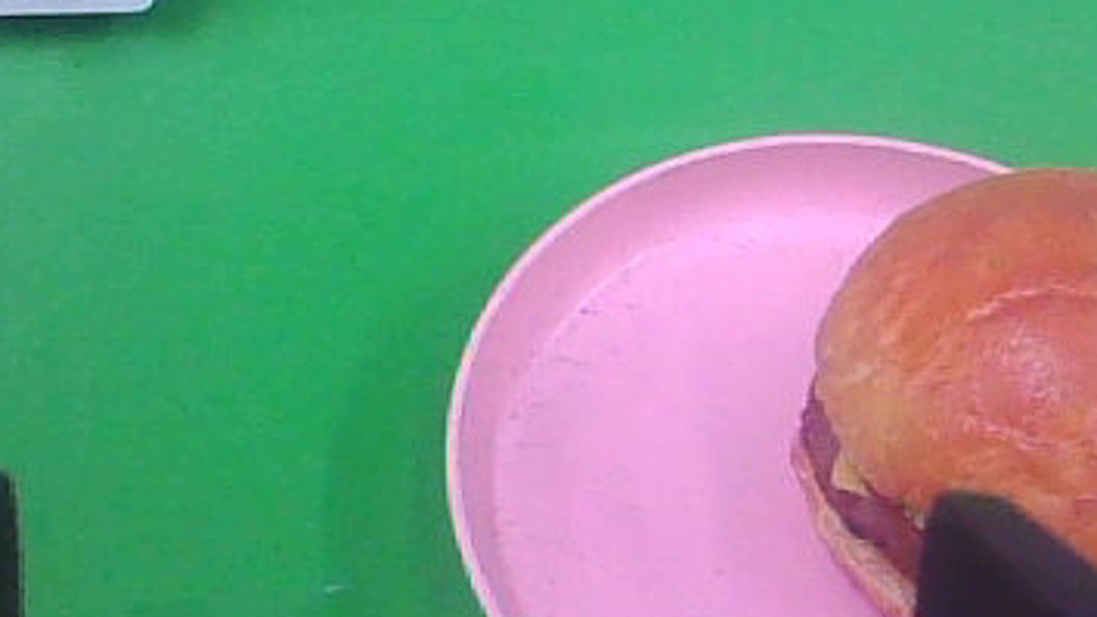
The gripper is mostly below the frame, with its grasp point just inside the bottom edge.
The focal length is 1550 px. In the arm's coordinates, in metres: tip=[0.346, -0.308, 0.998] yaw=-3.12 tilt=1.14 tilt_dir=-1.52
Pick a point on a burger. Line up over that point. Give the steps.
Burger: at (1076, 379)
Going straight down, the gripper lands: below the image
Error right in the image ≈ 0.108 m
Error up in the image ≈ 0.114 m
Image right, in the arm's axes = (cos(yaw), sin(yaw)) = (cos(-3.12), sin(-3.12)) = (-1.000, -0.022)
Image up, in the arm's axes = (-sin(yaw), cos(yaw)) = (0.022, -1.000)
Move = error right · image right + error up · image up = 0.108 · (-1.000, -0.022) + 0.114 · (0.022, -1.000) = (-0.105, -0.116) m
New position = tip + move = (0.346, -0.308) + (-0.105, -0.116) = (0.241, -0.424) m
Length of the move = √((-0.105)² + (-0.116)²) = 0.156 m
Lined up to begin with (within 0.02 m)? 0.156 ≥ 0.02, so no
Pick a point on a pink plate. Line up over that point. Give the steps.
Pink plate: at (652, 488)
Going straight down, the gripper lands: below the image
Error right in the image ≈ 0.039 m
Error up in the image ≈ 0.159 m
Image right, in the arm's axes = (cos(yaw), sin(yaw)) = (cos(-3.12), sin(-3.12)) = (-1.000, -0.022)
Image up, in the arm's axes = (-sin(yaw), cos(yaw)) = (0.022, -1.000)
Move = error right · image right + error up · image up = 0.039 · (-1.000, -0.022) + 0.159 · (0.022, -1.000) = (-0.036, -0.160) m
New position = tip + move = (0.346, -0.308) + (-0.036, -0.160) = (0.310, -0.468) m
Length of the move = √((-0.036)² + (-0.160)²) = 0.164 m
Lined up to begin with (within 0.02 m)? 0.164 ≥ 0.02, so no
